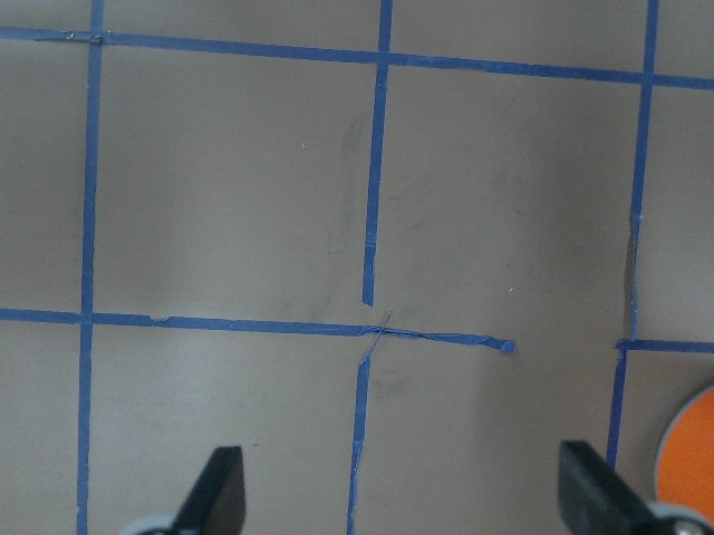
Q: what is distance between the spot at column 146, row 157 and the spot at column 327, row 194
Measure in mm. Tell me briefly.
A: ~158mm
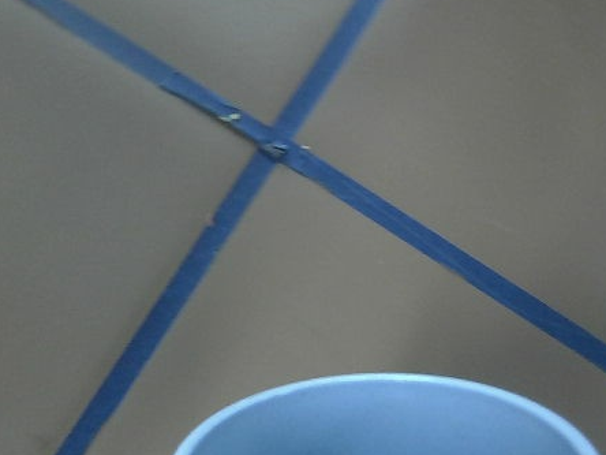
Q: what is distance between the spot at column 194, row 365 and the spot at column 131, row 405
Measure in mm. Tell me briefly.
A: ~28mm
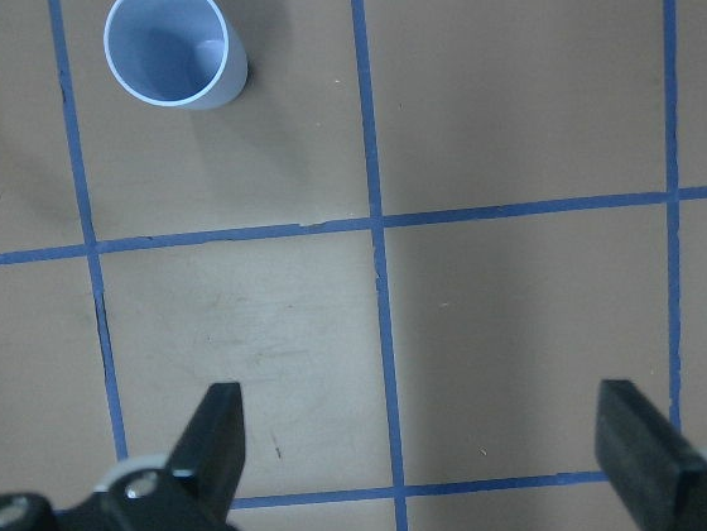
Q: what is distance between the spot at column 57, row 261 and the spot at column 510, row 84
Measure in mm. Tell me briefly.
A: ~399mm
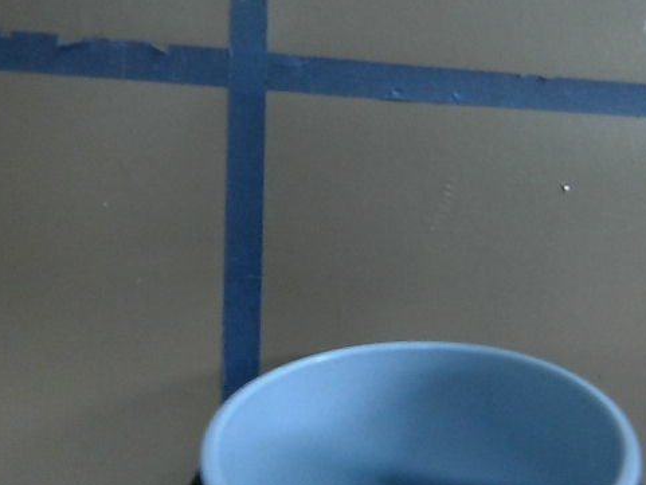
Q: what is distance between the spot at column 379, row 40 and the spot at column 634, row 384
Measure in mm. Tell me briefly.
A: ~127mm
